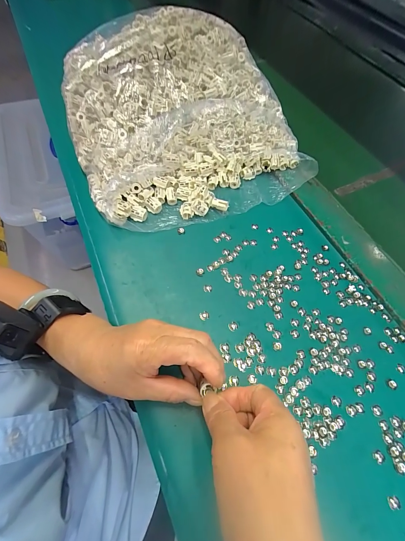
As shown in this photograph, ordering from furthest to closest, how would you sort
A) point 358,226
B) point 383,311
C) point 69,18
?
1. point 69,18
2. point 358,226
3. point 383,311

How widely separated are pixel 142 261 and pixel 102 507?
0.302 metres

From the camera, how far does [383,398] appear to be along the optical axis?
26.3cm

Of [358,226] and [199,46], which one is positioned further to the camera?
[199,46]

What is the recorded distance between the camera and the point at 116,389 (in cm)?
21.2

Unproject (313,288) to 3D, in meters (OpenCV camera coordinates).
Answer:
(0.141, 0.022, 0.324)

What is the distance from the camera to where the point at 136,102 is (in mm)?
382

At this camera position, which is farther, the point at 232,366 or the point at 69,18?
the point at 69,18

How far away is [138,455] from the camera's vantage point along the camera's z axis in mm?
413

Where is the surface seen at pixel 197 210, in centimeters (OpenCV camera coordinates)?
(-0.7, -8.3, 35.8)

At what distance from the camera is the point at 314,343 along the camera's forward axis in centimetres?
28.8

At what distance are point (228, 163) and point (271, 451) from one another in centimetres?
36.8

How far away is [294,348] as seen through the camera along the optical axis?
0.283m

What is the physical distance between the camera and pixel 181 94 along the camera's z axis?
0.398 metres

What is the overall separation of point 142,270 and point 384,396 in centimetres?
30.0

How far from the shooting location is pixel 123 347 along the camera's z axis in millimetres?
202

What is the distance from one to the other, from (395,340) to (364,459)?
13.3cm

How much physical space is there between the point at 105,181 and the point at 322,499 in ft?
1.419

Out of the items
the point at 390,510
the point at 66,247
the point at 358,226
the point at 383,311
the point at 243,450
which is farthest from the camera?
the point at 66,247

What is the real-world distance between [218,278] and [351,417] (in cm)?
19.9

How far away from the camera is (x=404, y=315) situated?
0.303 metres

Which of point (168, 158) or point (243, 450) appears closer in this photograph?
point (243, 450)

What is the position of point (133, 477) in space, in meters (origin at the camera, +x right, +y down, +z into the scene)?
(-0.104, 0.310, 0.395)
